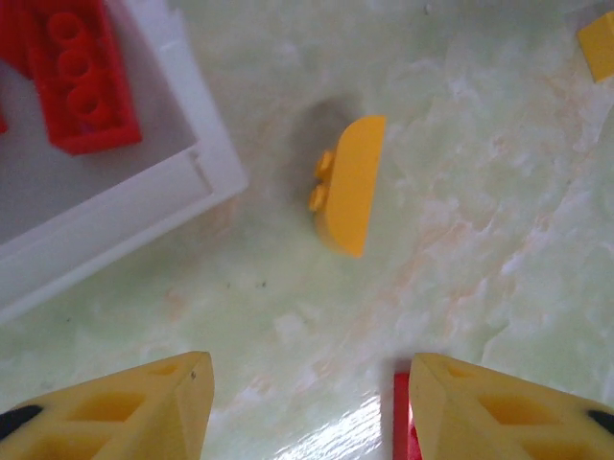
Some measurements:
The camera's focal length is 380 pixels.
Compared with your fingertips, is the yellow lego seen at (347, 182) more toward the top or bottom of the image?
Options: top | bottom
top
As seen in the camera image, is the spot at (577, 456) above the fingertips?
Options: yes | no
no
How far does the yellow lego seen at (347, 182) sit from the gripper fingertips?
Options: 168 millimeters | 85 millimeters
85 millimeters
